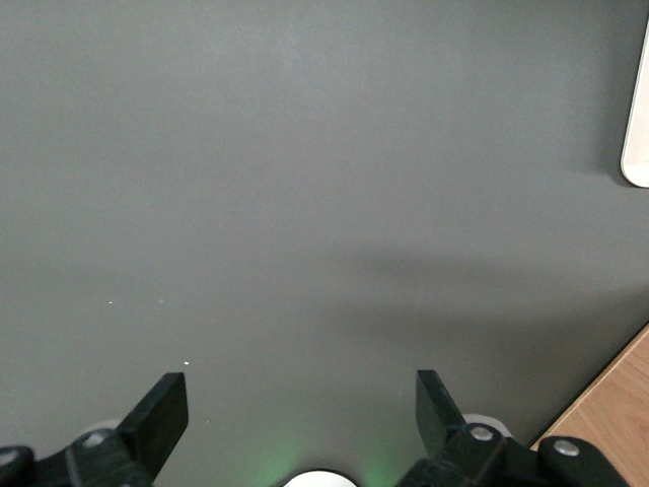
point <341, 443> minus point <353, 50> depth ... 0.158 metres
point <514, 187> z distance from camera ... 0.511 metres
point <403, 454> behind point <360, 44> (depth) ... 0.156 metres
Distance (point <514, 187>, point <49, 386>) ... 0.791 metres
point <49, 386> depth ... 0.658 metres
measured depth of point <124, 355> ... 0.629 metres
